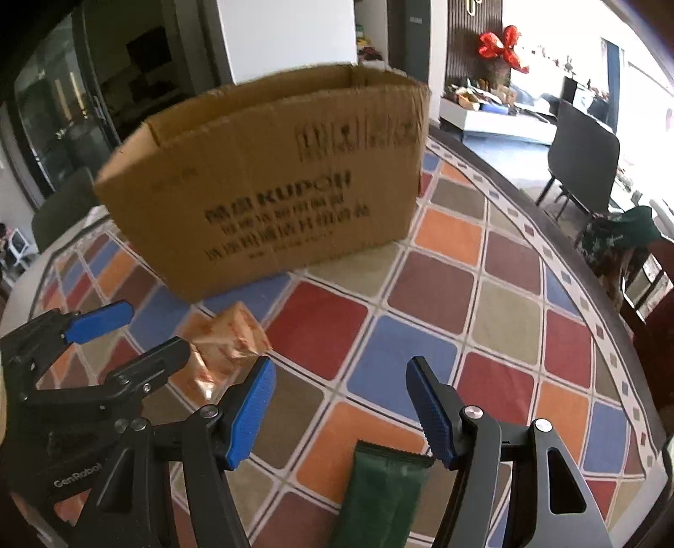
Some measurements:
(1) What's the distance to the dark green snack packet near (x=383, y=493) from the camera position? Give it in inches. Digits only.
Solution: 4.8
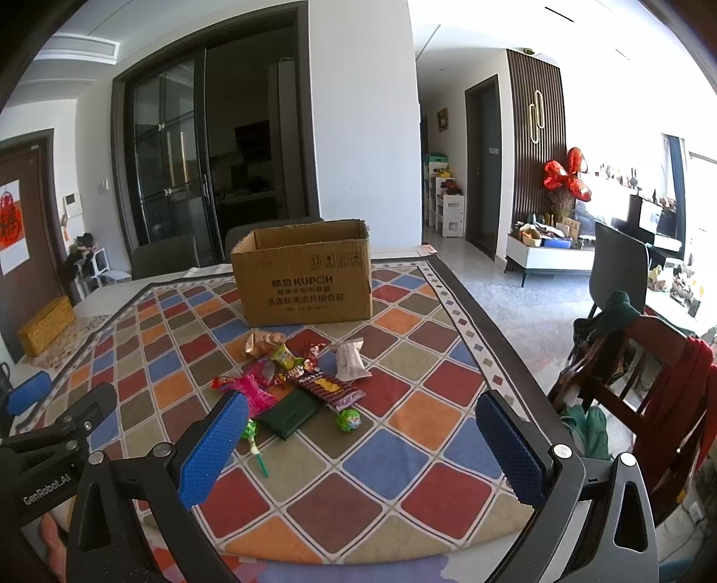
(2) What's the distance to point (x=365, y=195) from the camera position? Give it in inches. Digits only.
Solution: 58.2
